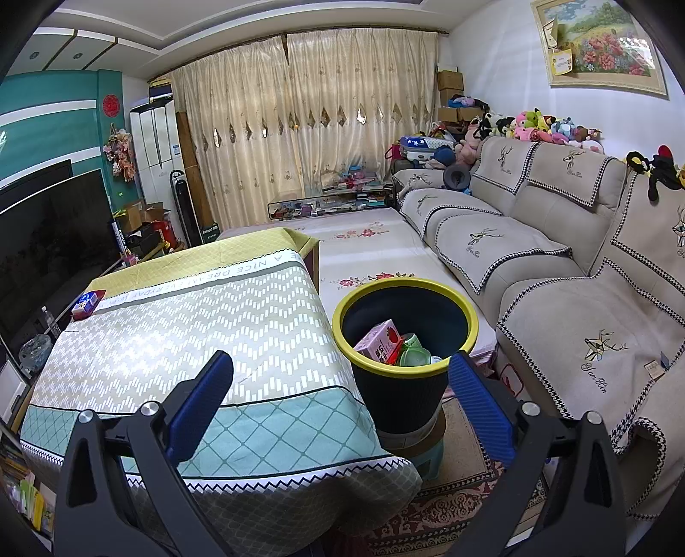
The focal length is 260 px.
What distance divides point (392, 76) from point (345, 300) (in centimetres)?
294.1

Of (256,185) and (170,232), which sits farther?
(256,185)

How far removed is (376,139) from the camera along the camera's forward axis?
265.1cm

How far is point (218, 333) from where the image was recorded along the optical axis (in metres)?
0.347

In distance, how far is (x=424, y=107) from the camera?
2407 mm

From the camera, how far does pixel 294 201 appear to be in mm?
2795

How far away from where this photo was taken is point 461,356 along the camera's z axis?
3.88 inches

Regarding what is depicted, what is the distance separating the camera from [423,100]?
2358 mm

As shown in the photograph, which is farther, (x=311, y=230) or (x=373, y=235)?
(x=311, y=230)

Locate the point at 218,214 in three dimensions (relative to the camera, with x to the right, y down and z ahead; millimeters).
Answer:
(-1477, -805, 2905)

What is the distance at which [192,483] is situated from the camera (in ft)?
0.518

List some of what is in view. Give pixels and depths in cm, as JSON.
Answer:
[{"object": "bin", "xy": [467, 330], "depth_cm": 38.6}]

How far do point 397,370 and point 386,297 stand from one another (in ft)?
0.687

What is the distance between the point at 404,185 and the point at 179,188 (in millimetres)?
2149

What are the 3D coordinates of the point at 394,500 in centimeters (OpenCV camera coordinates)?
(5.7, 23.2, 20.2)

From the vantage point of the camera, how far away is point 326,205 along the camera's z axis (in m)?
2.676

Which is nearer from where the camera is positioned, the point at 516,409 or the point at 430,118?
the point at 516,409

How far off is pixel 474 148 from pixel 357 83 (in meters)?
1.449
